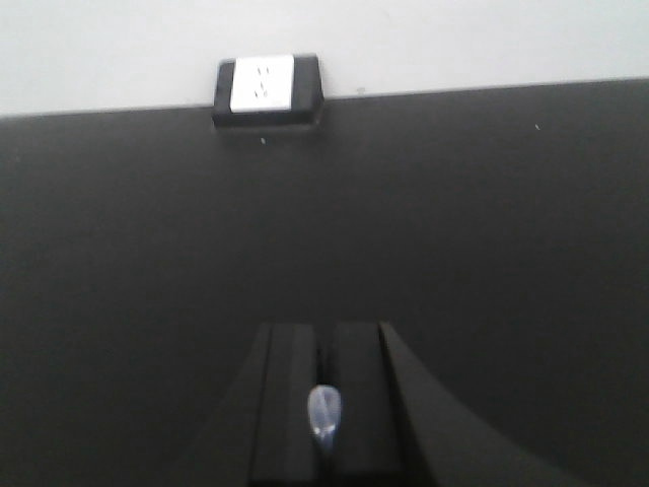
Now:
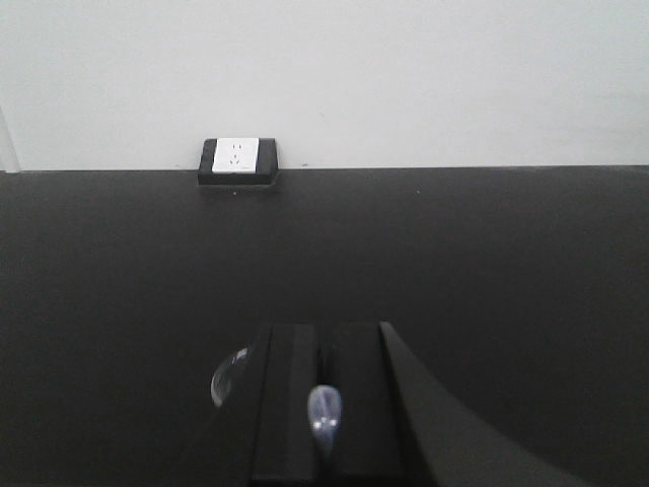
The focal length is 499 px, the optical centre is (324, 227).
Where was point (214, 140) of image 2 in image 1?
[232, 64]
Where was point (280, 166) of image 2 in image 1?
[326, 95]
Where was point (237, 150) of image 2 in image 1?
[264, 76]
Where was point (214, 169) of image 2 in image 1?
[233, 107]
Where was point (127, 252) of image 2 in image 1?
[109, 248]
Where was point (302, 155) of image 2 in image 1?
[358, 75]
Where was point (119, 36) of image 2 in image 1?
out of view
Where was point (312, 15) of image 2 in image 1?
out of view
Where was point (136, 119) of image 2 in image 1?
[126, 38]
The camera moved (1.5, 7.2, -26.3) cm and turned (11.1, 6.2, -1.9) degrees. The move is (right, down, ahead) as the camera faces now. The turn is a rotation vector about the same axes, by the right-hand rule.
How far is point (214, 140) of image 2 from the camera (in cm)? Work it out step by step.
In image 1: (232, 64)
Lens distortion: small
With the camera's turn undone = (232, 64) rotated by (-11.1, -6.2, 1.9) degrees = (184, 159)
Parallax in x = 184 − 214 = -30 px
Pixels from centre = 184 − 324 = -140 px
Depth = (focal length × move right − pixels from centre × move ahead) ÷ parallax = (499 × 1.5 − (-140) × (-26.3)) ÷ (-30) = (748.5 − 3682) ÷ (-30) = -2933.5 ÷ (-30) = 97.8 cm
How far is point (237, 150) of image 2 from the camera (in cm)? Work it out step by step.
In image 1: (264, 76)
Lens distortion: small
With the camera's turn undone = (264, 76) rotated by (-11.1, -6.2, 1.9) degrees = (215, 172)
Parallax in x = 215 − 237 = -22 px
Pixels from centre = 215 − 324 = -109 px
Depth = (focal length × move right − pixels from centre × move ahead) ÷ parallax = (499 × 1.5 − (-109) × (-26.3)) ÷ (-22) = (748.5 − 2866.7) ÷ (-22) = -2118.2 ÷ (-22) = 96.3 cm
